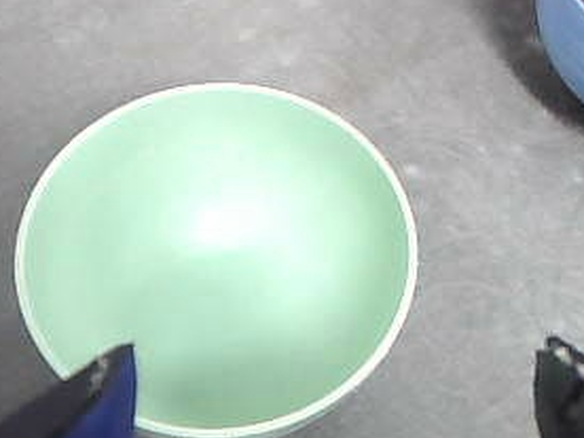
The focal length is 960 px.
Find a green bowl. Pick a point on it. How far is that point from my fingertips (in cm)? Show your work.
Where the fingertips would meet: pixel (339, 373), depth ≈ 13.3 cm
Green bowl: pixel (223, 229), depth ≈ 43.2 cm
Ahead = object depth − fingertip depth = 43.2 − 13.3 = 29.9 cm
Right of the fingertips ≈ -5.3 cm
Down from the fingertips ≈ -0.4 cm
Straight-line distance = √(ahead² + right² + down²) = √(29.9² + (-5.3)² + (-0.4)²) = 30.4 cm
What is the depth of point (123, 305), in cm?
41.5
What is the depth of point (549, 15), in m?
0.460
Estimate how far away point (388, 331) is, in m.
0.340
